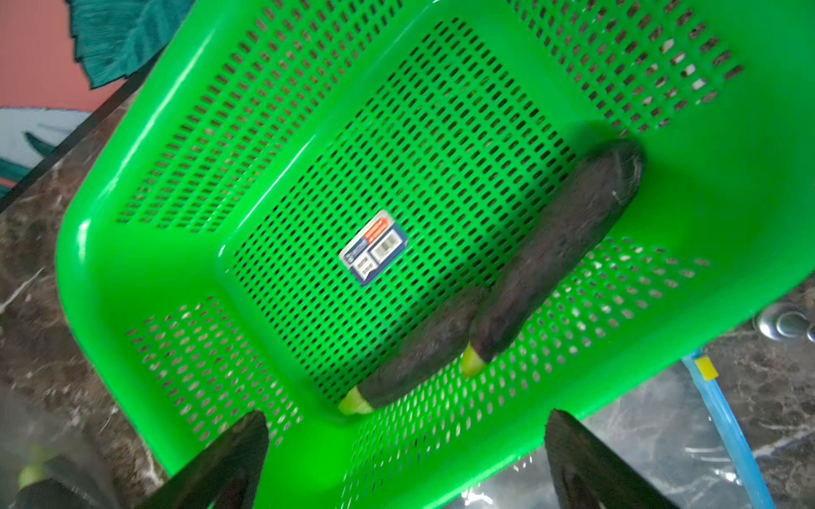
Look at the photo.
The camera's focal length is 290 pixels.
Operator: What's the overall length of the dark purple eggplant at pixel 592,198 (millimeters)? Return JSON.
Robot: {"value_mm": 167}
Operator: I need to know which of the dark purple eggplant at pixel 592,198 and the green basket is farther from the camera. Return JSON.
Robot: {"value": "green basket"}
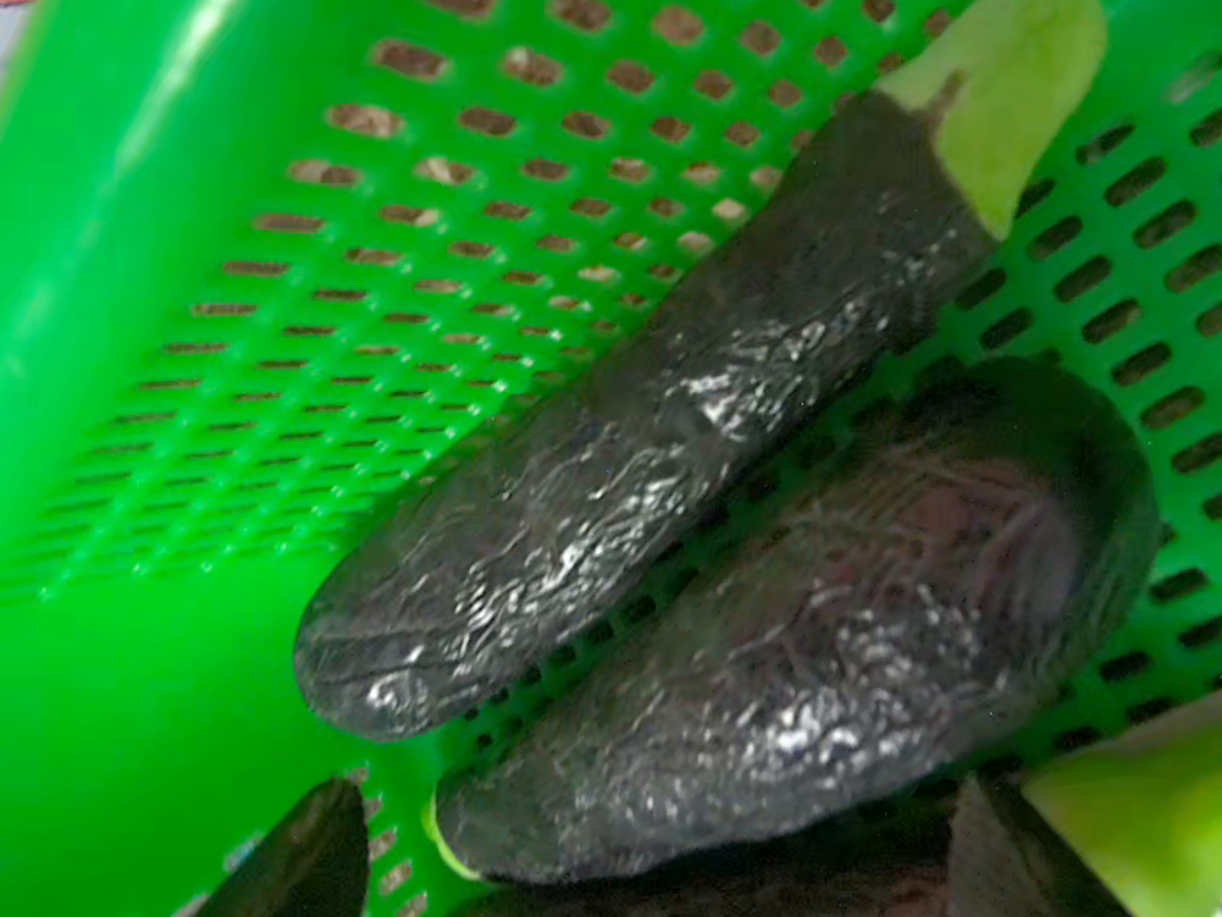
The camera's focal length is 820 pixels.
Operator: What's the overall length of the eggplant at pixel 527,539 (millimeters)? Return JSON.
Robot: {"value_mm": 159}
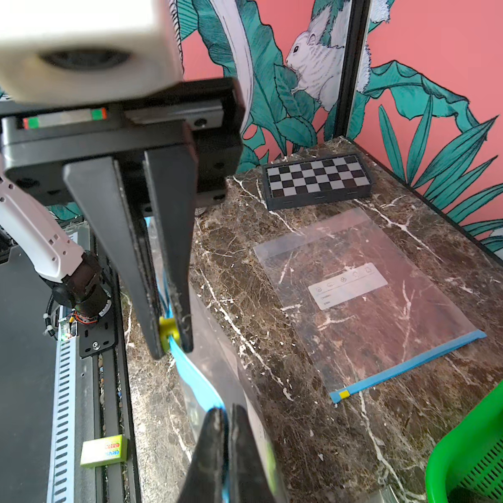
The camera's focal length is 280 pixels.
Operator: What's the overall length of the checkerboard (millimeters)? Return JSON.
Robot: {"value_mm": 242}
